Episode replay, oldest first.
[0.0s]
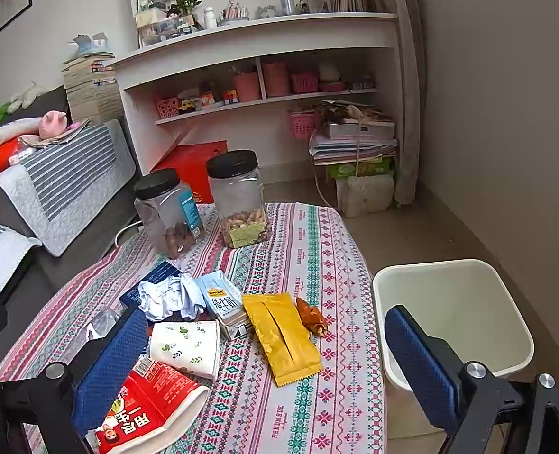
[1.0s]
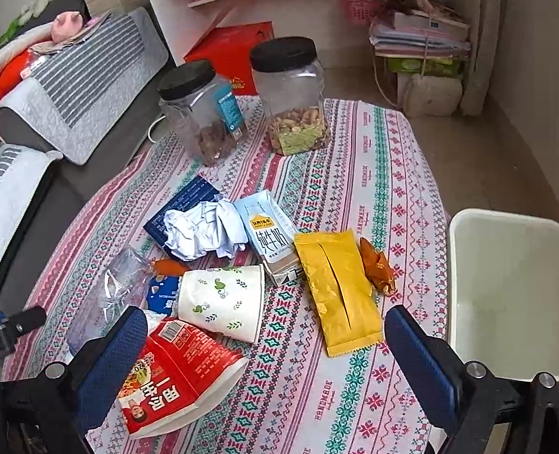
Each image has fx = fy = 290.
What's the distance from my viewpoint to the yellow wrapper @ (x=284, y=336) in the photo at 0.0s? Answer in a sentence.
The yellow wrapper @ (x=284, y=336) in the photo at 0.0s is at a depth of 33.9 centimetres.

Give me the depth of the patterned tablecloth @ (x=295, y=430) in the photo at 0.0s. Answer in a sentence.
The patterned tablecloth @ (x=295, y=430) in the photo at 0.0s sits 25.4 centimetres from the camera.

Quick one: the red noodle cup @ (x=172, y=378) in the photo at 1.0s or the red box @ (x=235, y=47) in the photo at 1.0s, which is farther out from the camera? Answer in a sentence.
From the camera's viewpoint, the farther of the red box @ (x=235, y=47) in the photo at 1.0s and the red noodle cup @ (x=172, y=378) in the photo at 1.0s is the red box.

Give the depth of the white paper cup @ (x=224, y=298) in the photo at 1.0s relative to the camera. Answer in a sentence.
In camera coordinates, the white paper cup @ (x=224, y=298) in the photo at 1.0s has a depth of 26.7 centimetres.

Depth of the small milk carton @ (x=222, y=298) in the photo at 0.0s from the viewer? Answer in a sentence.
Looking through the camera, the small milk carton @ (x=222, y=298) in the photo at 0.0s is about 41.6 centimetres away.

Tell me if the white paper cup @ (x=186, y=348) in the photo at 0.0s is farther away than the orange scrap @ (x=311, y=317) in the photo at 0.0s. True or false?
False

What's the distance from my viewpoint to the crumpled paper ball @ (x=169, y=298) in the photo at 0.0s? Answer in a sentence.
From where the picture was taken, the crumpled paper ball @ (x=169, y=298) in the photo at 0.0s is about 38.1 centimetres away.

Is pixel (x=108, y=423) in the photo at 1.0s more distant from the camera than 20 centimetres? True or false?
True

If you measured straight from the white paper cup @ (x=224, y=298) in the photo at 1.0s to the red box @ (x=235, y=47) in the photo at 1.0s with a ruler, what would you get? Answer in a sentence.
The real-world distance between the white paper cup @ (x=224, y=298) in the photo at 1.0s and the red box @ (x=235, y=47) in the photo at 1.0s is approximately 86.7 centimetres.

